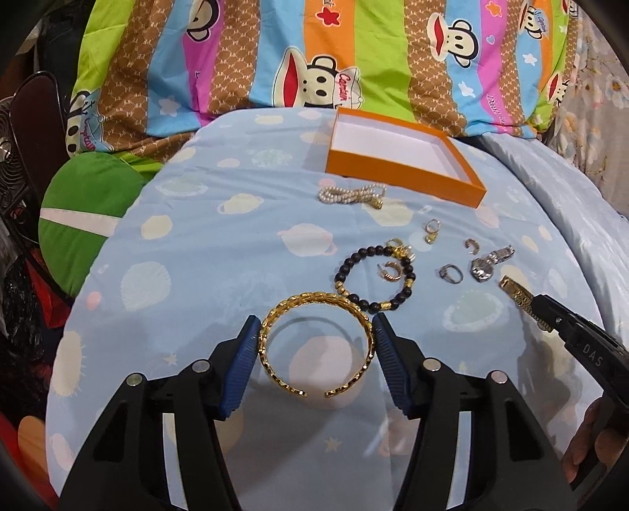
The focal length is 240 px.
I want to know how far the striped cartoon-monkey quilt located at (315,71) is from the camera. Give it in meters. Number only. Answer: 0.430
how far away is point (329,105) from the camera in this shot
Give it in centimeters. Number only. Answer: 46.7
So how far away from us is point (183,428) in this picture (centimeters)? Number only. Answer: 4.4
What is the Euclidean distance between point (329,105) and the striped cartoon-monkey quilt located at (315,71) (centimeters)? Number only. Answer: 9.4
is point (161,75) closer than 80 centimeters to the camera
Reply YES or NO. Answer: YES
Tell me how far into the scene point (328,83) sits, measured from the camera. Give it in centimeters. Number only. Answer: 45.5
